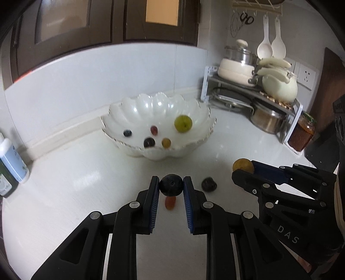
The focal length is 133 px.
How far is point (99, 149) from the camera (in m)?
0.305
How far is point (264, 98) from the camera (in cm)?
34.8
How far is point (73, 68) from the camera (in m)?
0.232
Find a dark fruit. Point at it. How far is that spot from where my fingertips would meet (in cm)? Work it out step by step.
Where the fingertips would meet: at (170, 180), depth ≈ 13.1 cm
Dark fruit: at (171, 187), depth ≈ 11.4 cm
Ahead = object depth − fingertip depth = 11.4 − 13.1 = -1.7 cm
Right of the fingertips ≈ 0.1 cm
Down from the fingertips ≈ 0.2 cm
Straight-line distance = √(ahead² + right² + down²) = √((-1.7)² + 0.1² + 0.2²) = 1.7 cm
